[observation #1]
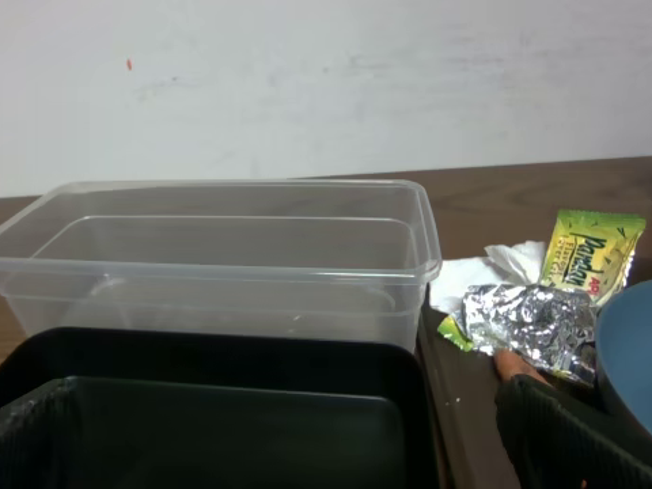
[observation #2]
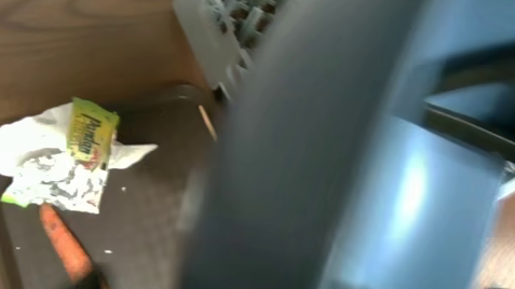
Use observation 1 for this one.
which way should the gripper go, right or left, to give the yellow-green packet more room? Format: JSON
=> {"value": "left"}
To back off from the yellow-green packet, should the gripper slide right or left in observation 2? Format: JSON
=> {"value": "right"}
